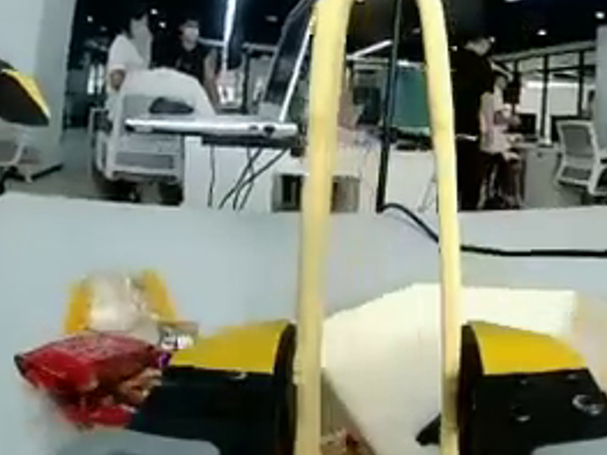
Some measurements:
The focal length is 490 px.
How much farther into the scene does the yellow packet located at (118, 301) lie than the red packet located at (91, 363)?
Around 10 cm

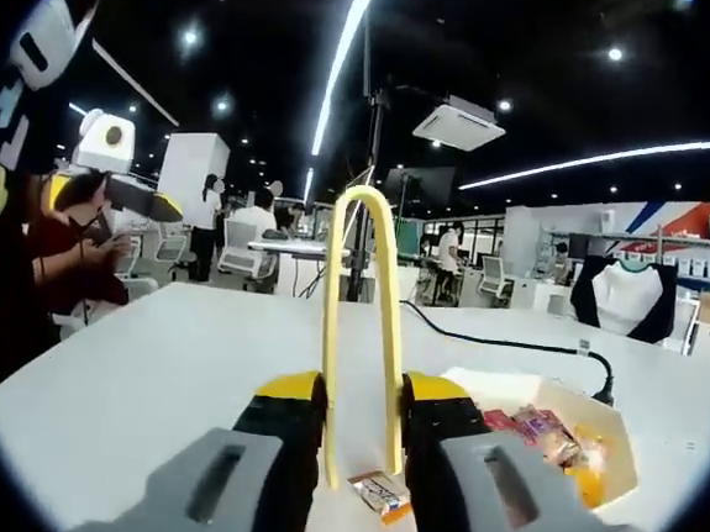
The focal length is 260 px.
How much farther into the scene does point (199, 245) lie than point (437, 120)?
Around 56 cm

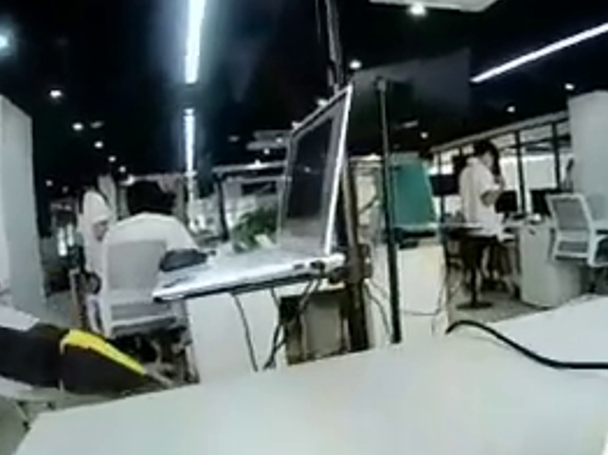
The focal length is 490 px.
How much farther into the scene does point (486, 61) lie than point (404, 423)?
Around 423 cm

